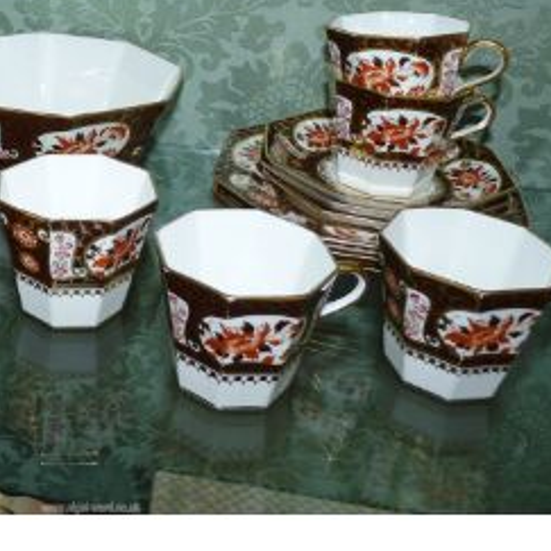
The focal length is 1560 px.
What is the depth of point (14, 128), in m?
0.770
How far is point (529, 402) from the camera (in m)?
0.671
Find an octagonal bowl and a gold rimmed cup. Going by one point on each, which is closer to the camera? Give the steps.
Octagonal bowl: pixel (46, 100), depth: about 88.4 cm
Gold rimmed cup: pixel (243, 302), depth: about 62.0 cm
Compare the depths: 62.0 < 88.4
Closer to the camera: gold rimmed cup
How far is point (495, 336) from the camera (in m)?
0.640
